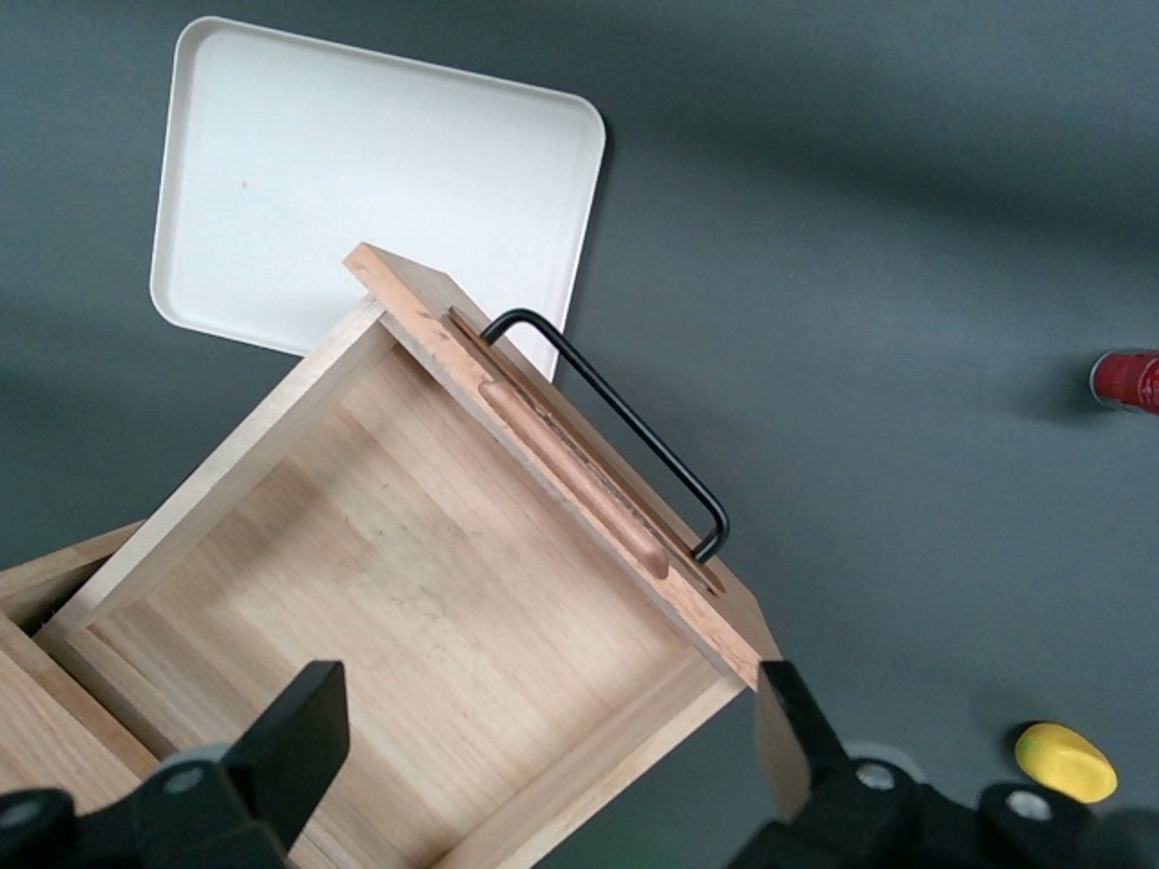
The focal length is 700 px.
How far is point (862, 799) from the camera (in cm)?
9.1
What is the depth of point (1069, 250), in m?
0.566
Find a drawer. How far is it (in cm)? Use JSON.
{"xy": [419, 600], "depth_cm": 44.5}
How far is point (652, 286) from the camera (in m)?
0.602
